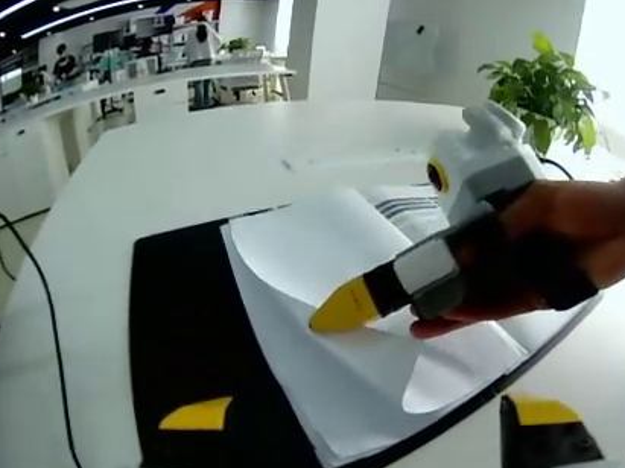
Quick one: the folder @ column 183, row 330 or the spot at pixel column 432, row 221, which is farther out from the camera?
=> The spot at pixel column 432, row 221.
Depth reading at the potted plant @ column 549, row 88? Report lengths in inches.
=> About 24.7 inches.
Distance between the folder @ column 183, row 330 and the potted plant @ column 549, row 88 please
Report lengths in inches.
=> About 37.6 inches.
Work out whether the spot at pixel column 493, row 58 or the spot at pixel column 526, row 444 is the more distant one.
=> The spot at pixel column 493, row 58.
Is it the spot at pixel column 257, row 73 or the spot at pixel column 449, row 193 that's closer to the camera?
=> The spot at pixel column 449, row 193.
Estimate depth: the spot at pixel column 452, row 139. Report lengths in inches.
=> About 7.6 inches.
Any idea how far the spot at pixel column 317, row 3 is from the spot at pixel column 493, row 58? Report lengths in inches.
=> About 63.2 inches.
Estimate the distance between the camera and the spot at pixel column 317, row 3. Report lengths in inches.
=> About 88.4 inches.
